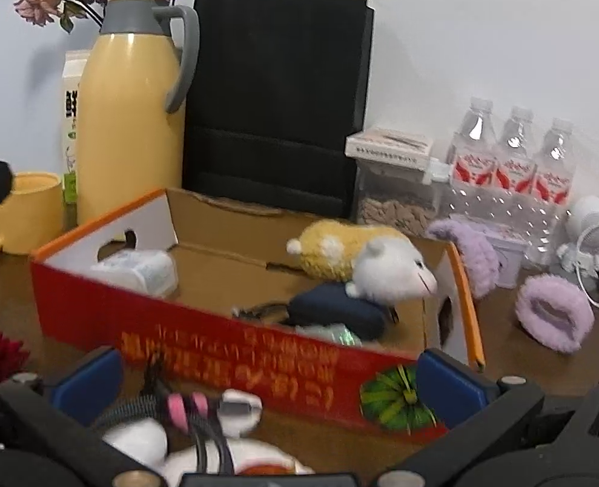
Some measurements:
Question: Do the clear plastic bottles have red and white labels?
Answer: Yes, they do.

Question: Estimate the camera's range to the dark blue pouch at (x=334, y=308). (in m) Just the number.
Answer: 0.320

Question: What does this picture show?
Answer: A robot gripper faces a cluttered brown table with an open red cardboard box holding a plush toy and other small items, with a jug, bottles and other household things around it.

